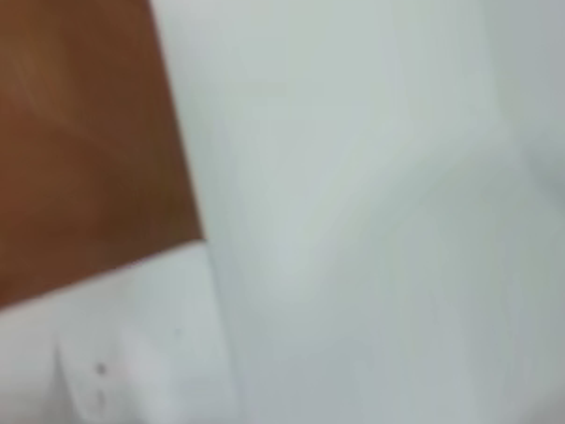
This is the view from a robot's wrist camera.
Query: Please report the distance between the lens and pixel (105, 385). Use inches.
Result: 33.0 inches.
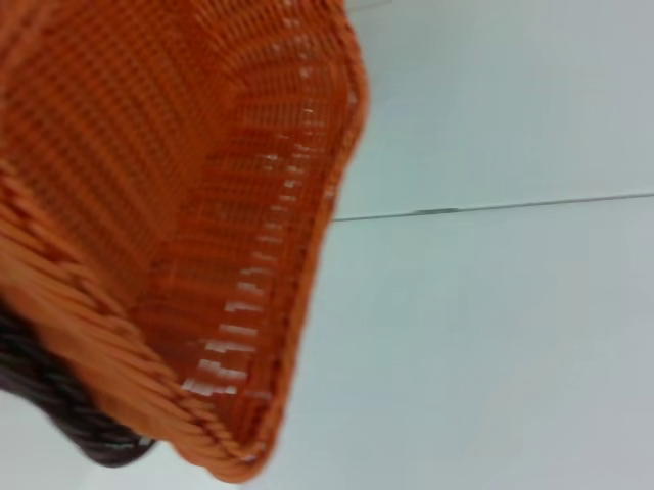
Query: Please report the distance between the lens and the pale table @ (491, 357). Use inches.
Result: 21.1 inches.
